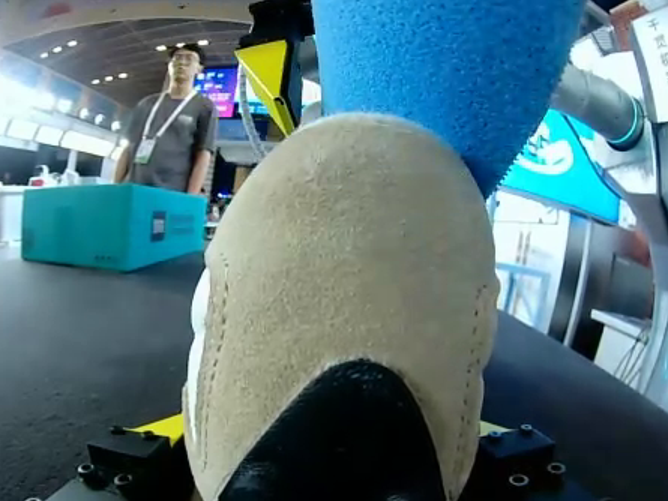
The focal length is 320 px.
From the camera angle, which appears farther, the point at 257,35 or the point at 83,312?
the point at 83,312

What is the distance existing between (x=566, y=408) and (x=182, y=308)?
0.373 meters

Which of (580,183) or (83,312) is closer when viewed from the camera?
(83,312)

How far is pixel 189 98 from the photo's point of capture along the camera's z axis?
129.2 centimetres

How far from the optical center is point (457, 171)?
0.215 feet

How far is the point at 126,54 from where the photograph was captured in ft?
15.709

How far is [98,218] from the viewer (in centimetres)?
40.6

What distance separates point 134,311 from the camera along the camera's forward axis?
0.269m

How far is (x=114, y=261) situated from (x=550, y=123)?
6.462 feet

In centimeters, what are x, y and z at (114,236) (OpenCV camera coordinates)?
(-34.0, -3.3, 41.2)

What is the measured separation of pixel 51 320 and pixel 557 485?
1.148 ft

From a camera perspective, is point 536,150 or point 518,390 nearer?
point 518,390

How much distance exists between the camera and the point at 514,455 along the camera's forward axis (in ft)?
0.184

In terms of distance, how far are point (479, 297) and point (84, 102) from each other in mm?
7951

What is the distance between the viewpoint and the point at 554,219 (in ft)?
9.112

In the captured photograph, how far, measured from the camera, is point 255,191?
6.5 cm

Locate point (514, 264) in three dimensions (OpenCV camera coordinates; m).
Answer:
(1.424, 0.073, 2.231)
